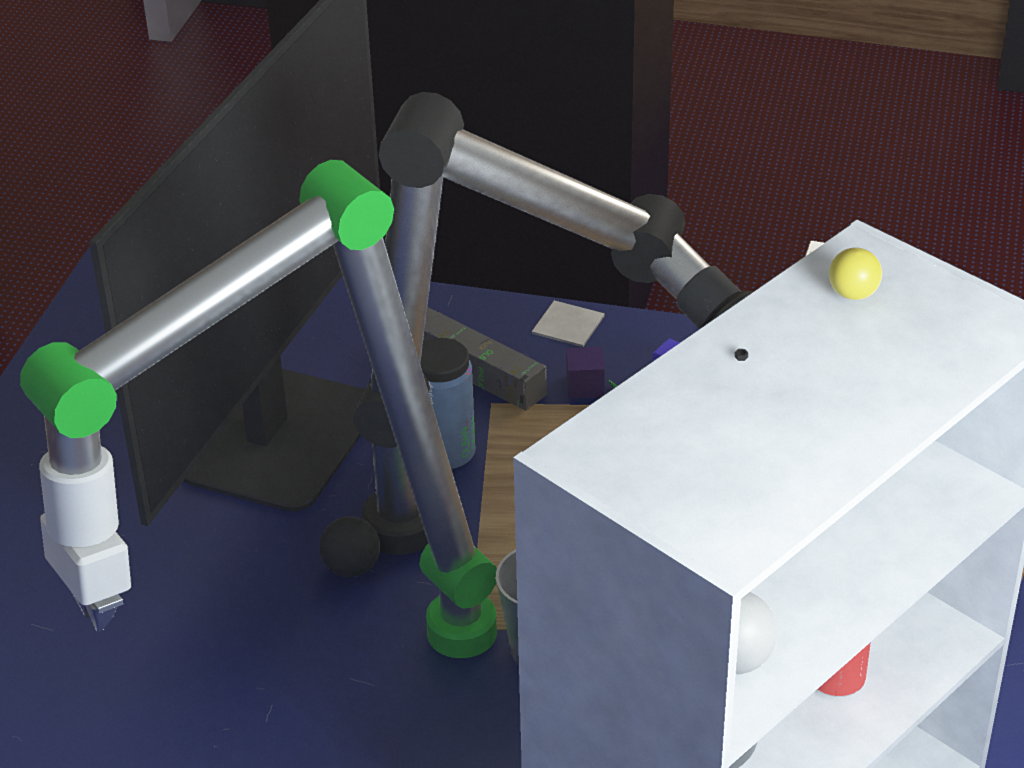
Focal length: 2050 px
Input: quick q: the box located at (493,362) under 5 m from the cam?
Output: Yes.
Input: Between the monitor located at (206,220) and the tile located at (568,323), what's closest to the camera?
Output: monitor
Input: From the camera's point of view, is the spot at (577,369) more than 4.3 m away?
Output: No.
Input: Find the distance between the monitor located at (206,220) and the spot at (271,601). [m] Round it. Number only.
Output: 0.4
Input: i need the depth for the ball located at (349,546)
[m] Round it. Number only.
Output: 2.2
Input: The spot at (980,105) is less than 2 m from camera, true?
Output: No.
